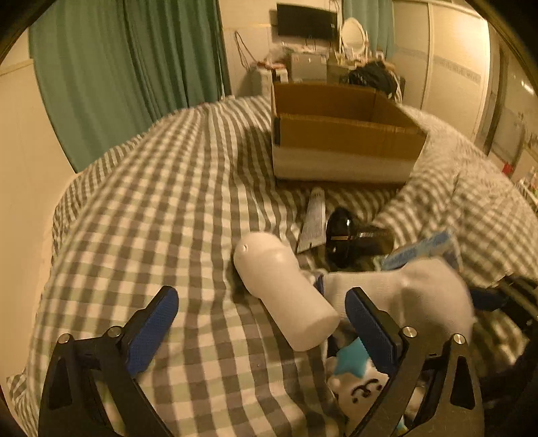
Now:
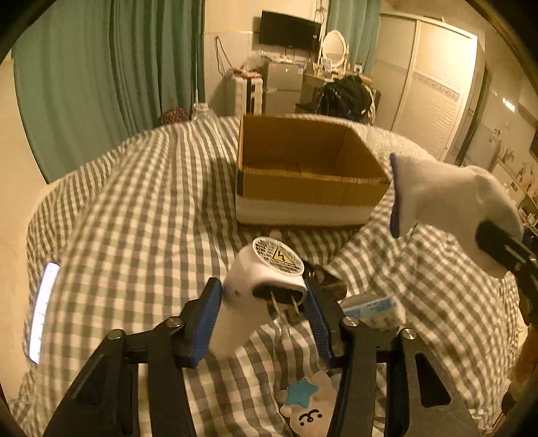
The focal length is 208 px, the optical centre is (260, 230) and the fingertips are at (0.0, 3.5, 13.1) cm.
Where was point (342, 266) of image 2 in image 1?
[388, 220]
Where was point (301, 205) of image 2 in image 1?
[341, 155]
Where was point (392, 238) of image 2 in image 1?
[435, 193]
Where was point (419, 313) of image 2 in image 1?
[474, 264]
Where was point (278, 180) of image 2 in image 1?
[316, 126]
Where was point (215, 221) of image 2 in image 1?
[252, 177]
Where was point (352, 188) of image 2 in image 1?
[391, 138]
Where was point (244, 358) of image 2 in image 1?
[284, 313]
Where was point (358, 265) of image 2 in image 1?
[403, 219]
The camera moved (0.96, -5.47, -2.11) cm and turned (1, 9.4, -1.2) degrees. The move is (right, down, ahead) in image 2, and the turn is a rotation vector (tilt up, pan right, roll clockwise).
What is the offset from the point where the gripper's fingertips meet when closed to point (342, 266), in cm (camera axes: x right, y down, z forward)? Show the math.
Same point in image 1: (388, 220)
Lens distortion: too large to triangulate
Depth by eye ≈ 26.9 cm
Right of the camera ≈ 11.4 cm
Down from the camera ≈ 5.1 cm
Offset = (right, down, depth) − fingertips = (11.4, 5.1, 26.9) − (0.0, 3.5, 13.1) = (11.4, 1.6, 13.8) cm
Between the fingers? no
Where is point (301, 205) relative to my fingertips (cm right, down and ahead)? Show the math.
Same point in image 1: (341, 155)
Lens distortion: too large to triangulate
Depth by eye ≈ 27.2 cm
Right of the camera = (x − centre x) × depth ÷ focal length = (301 − 260) × 27.2 ÷ 208 = 5.4 cm
Down from the camera = (y − centre y) × depth ÷ focal length = (205 − 230) × 27.2 ÷ 208 = -3.3 cm
Offset = (right, down, depth) − fingertips = (5.4, -3.3, 27.2) − (0.0, 3.5, 13.1) = (5.4, -6.8, 14.1) cm
Between the fingers? no
